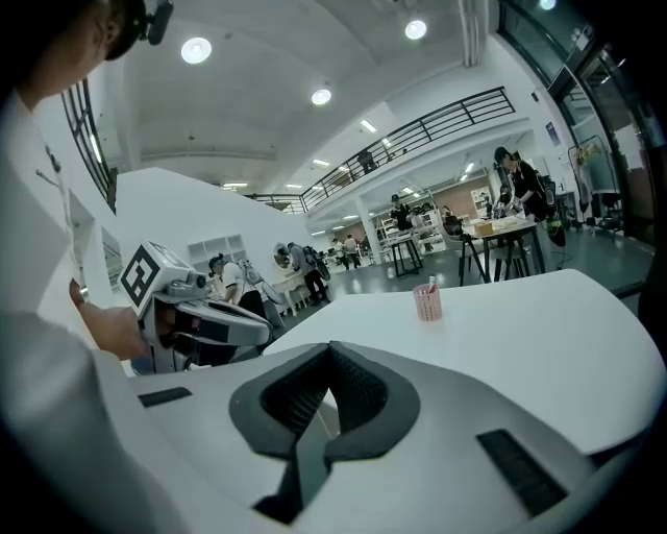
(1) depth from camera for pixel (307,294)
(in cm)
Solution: Around 364.6 cm.
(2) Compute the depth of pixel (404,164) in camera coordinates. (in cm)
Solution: It's 375.6 cm away.
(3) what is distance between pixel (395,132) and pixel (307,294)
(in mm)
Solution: Around 5210 mm, point to point.
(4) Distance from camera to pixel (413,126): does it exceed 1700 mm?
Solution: Yes.
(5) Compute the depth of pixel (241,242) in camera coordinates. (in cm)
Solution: Depth: 282.8 cm.
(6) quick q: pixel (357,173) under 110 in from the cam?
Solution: No.
